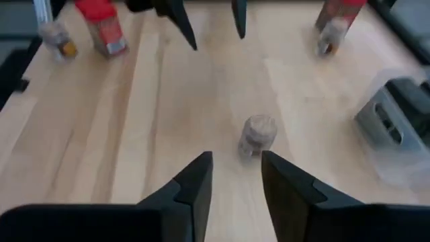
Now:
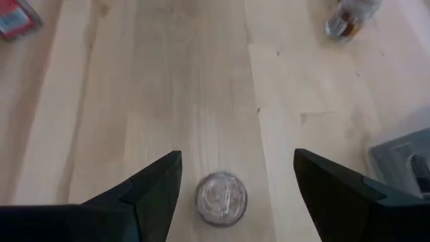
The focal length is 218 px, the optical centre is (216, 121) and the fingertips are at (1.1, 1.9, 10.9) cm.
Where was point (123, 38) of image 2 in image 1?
[182, 57]
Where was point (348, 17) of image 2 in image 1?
[328, 40]
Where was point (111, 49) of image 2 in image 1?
[175, 63]
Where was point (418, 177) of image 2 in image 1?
[383, 120]
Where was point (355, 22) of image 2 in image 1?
[333, 43]
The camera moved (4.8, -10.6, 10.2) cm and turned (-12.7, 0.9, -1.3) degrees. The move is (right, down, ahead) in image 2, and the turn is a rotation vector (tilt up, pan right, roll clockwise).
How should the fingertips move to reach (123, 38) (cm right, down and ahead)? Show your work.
Same point in image 1: (182, 57)
Lens distortion: small
Corrected for the turn = (182, 57) rotated by (12.7, -0.9, 1.3) degrees = (177, -1)
Shift in x = 177 − 123 = 54 px
Pixels from centre = 177 − 216 = -39 px
Depth = (focal length × move right − pixels from centre × move ahead) / shift = (218 × 4.8 − (-39) × 10.2) / 54 = (1046.4 − (-397.8)) / 54 = 1444.2 / 54 = 26.7 cm
Right of the camera = (x − centre x) × depth / focal length = (123 − 216) × 26.7 / 218 = -11.4 cm
Down from the camera = (y − centre y) × depth / focal length = (38 − 121) × 26.7 / 218 = -10.2 cm
Offset = (right, down, depth) − fingertips = (-11.4, -10.2, 26.7) − (1.1, 1.9, 10.9) = (-12.5, -12.1, 15.8) cm
Would closing now pinch that exact spot? no
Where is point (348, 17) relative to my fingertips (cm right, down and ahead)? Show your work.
Same point in image 1: (328, 40)
Lens distortion: small
Corrected for the turn = (328, 40) rotated by (12.7, -0.9, 1.3) degrees = (339, -17)
Shift in y = -17 − 17 = -34 px
Pixels from centre = -17 − 121 = -138 px
Depth = (focal length × move down − pixels from centre × move ahead) / shift = (218 × (-10.6) − (-138) × 10.2) / (-34) = (-2310.8 − (-1407.6)) / (-34) = -903.2 / (-34) = 26.6 cm
Right of the camera ≈ 16.3 cm
Down from the camera ≈ -12.8 cm
Offset = (right, down, depth) − fingertips = (16.3, -12.8, 26.6) − (1.1, 1.9, 10.9) = (15.2, -14.7, 15.7) cm
Would closing now pinch that exact spot? no
